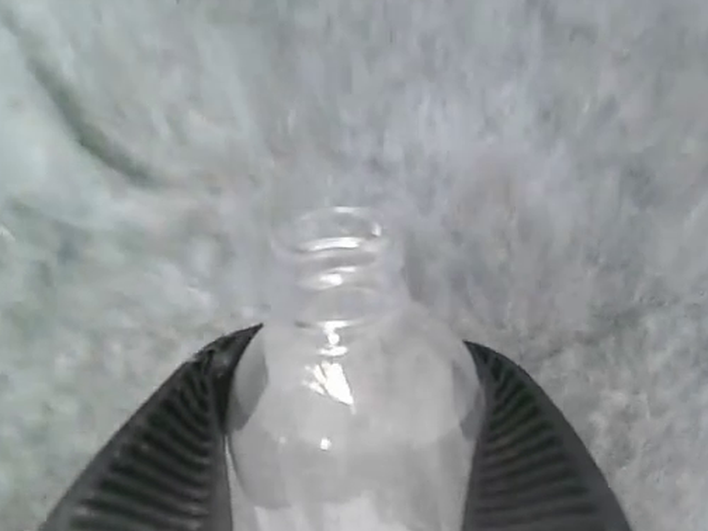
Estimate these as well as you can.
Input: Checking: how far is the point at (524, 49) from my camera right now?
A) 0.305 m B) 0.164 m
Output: B
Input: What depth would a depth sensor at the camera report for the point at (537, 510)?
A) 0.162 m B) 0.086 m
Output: B
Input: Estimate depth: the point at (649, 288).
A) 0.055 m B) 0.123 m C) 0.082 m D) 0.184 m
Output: D
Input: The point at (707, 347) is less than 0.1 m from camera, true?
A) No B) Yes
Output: A
